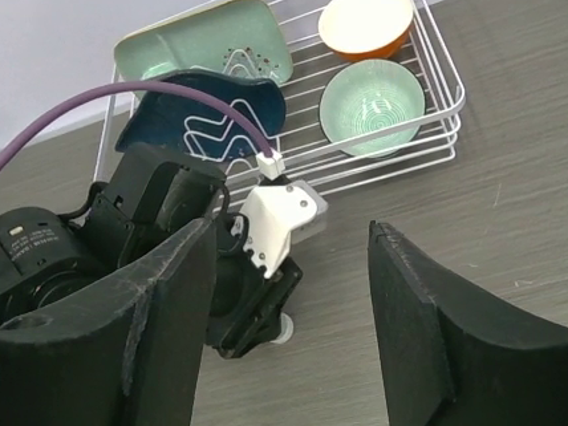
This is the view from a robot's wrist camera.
Order the surface at (154,361) and the surface at (398,149) by distance to the camera: which is closest?
Answer:
the surface at (154,361)
Order the surface at (252,170) and the surface at (508,398) by distance to the camera: which is closest?
Answer:
the surface at (508,398)
how far is the surface at (485,198) from the surface at (482,92) in real life
Answer:
141 mm
